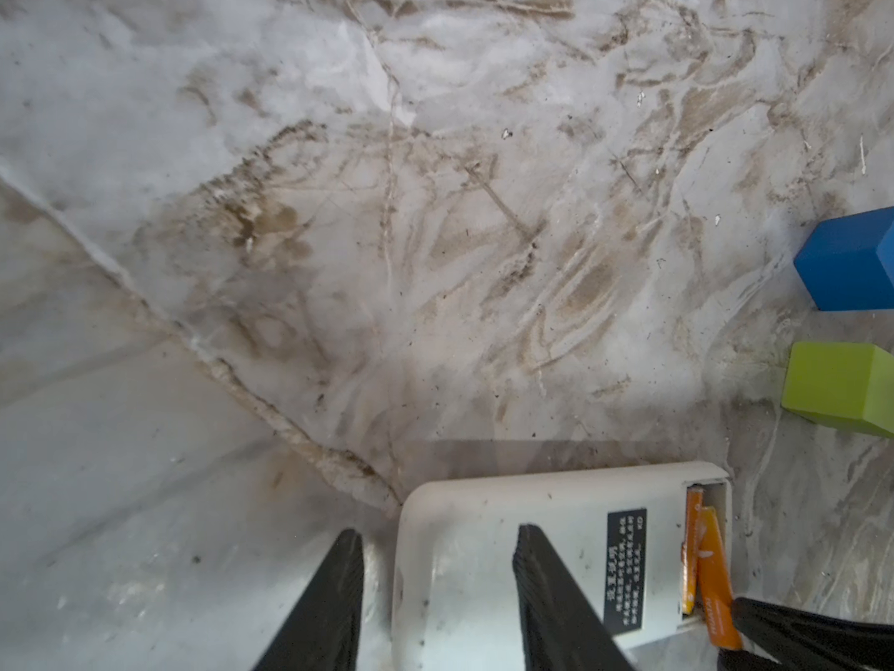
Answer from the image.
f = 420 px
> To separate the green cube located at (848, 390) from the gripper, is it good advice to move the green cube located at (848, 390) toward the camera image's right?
yes
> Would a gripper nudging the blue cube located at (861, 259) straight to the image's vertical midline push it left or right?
left
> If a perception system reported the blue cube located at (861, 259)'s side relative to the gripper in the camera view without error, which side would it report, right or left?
right
